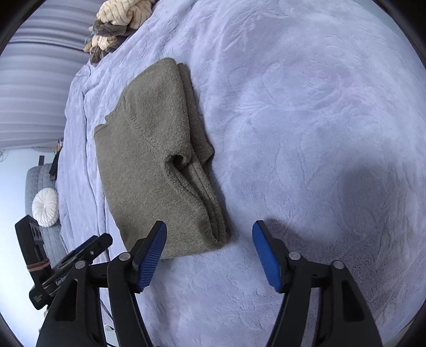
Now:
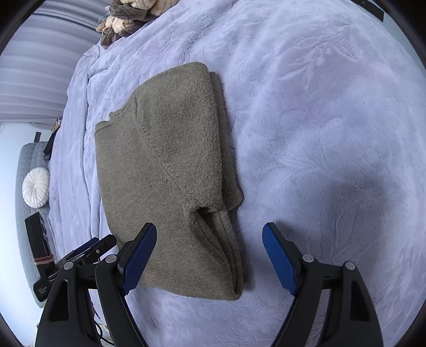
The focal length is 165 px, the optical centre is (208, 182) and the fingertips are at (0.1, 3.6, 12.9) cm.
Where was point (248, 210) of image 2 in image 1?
[220, 160]
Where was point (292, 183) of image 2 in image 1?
[248, 124]
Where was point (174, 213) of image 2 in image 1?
[158, 176]
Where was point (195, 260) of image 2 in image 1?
[178, 215]
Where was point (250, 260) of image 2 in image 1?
[230, 210]
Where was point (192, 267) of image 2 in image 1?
[178, 224]
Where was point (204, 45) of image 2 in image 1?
[173, 44]
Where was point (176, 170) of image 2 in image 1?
[156, 140]
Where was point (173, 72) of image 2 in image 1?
[150, 69]
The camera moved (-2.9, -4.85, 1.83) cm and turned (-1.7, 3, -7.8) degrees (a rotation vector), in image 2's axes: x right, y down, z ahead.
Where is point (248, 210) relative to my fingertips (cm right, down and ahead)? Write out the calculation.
In image 1: (220, 160)
Lens distortion: small
With the camera's turn undone = (220, 160) rotated by (1.7, -3, 7.8) degrees = (215, 156)
Shift in y = 156 - 210 = -54 px
Pixels from centre = 156 - 182 = -26 px
Depth = (focal length * move down - pixels from centre * move ahead) / shift = (165 * (-4.85) - (-26) * 1.83) / (-54) = (-800.25 - (-47.58)) / (-54) = -752.67 / (-54) = 13.9 cm
Right of the camera: about 3.5 cm
Down from the camera: about 2.5 cm
Offset = (right, down, depth) - fingertips = (3.5, 2.5, 13.9) - (0.1, 3.6, 12.9) = (3.4, -1.1, 1.0) cm
Would the fingertips close on that exact spot? maybe
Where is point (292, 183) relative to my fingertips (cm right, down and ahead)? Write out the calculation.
In image 1: (248, 124)
Lens distortion: too large to triangulate
Depth by eye: about 11.1 cm
Right of the camera: about 6.2 cm
Down from the camera: about 0.1 cm
Offset = (right, down, depth) - fingertips = (6.2, 0.1, 11.1) - (0.1, 3.6, 12.9) = (6.1, -3.5, -1.8) cm
Would the fingertips close on that exact spot? no
